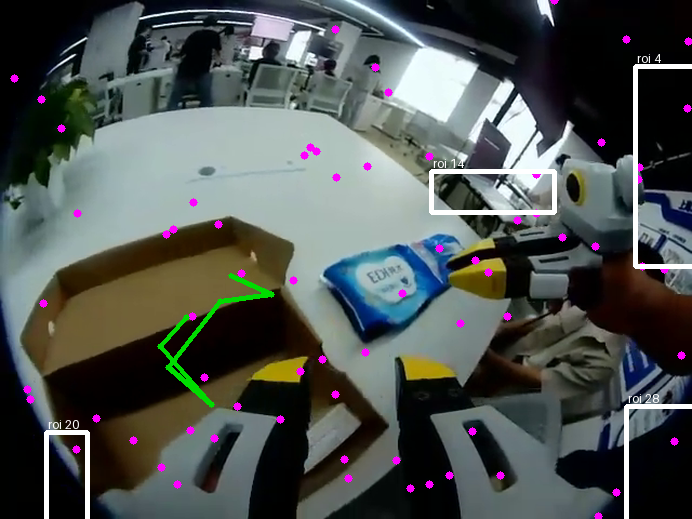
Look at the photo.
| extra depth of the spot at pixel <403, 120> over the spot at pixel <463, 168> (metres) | 3.141 |
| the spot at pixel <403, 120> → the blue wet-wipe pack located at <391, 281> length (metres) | 4.596 |
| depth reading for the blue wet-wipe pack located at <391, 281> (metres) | 0.328 |
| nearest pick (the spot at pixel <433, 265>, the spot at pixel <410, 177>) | spot at pixel <433, 265> |
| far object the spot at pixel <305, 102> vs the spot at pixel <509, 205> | spot at pixel <305, 102> |
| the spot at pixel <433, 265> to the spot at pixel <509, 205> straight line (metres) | 0.761 |
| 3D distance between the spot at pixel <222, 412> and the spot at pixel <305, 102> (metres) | 3.249 |
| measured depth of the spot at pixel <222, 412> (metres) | 0.046 |
